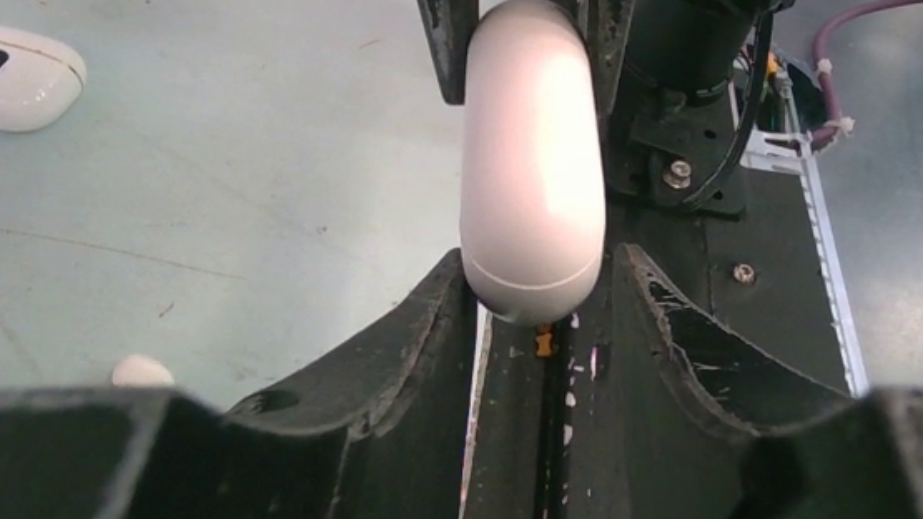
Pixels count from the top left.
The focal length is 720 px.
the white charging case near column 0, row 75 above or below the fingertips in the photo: above
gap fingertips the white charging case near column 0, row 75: 25.6cm
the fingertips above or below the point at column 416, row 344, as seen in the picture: above
